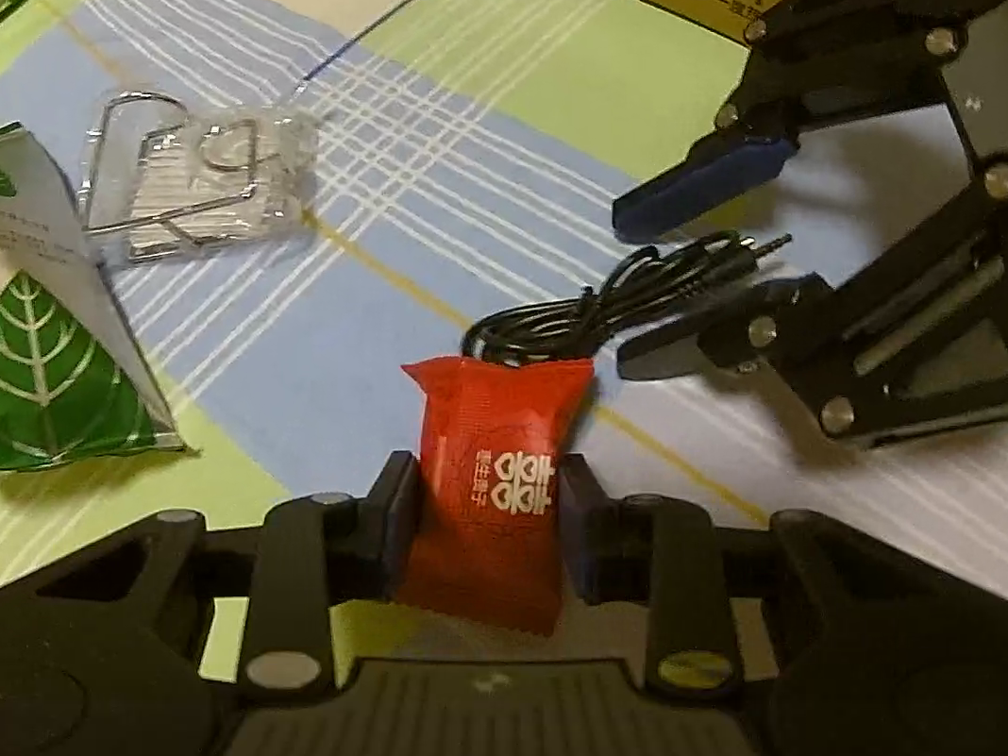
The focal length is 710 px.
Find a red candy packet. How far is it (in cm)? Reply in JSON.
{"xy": [485, 560], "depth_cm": 14.9}
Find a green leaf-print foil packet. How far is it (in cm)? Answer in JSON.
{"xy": [34, 372], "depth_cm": 17.2}
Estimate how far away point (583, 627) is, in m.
0.16
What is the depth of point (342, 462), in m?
0.19
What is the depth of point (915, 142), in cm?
23.0
